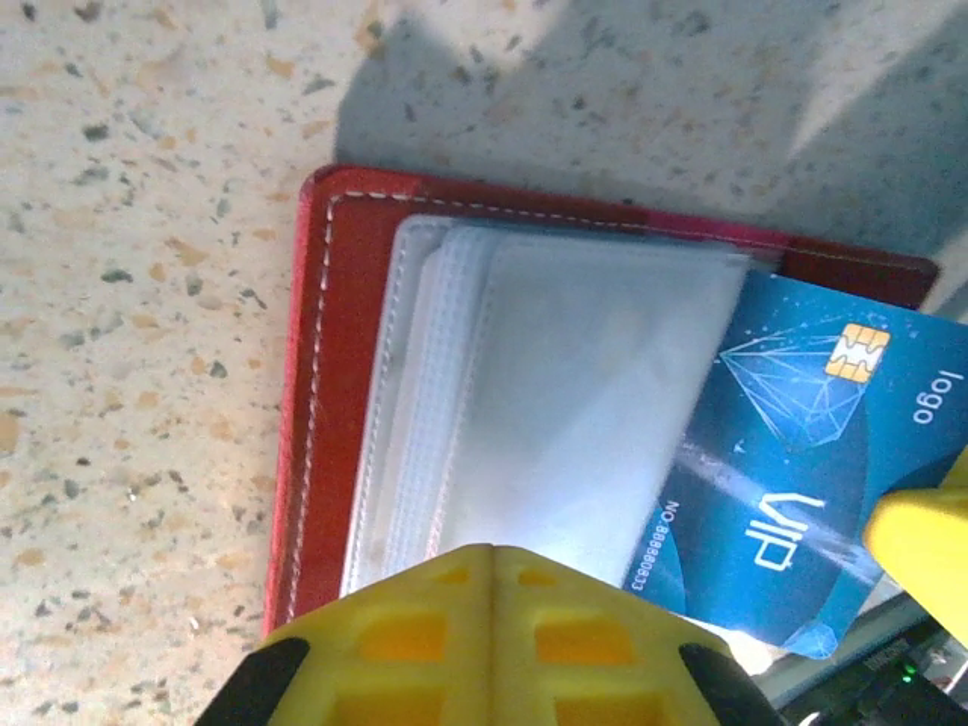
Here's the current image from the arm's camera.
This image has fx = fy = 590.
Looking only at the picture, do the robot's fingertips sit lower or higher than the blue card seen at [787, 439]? lower
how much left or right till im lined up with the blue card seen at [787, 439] right: 6.1 cm
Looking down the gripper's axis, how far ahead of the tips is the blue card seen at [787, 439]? 3.5 cm
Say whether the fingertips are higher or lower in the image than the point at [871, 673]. higher
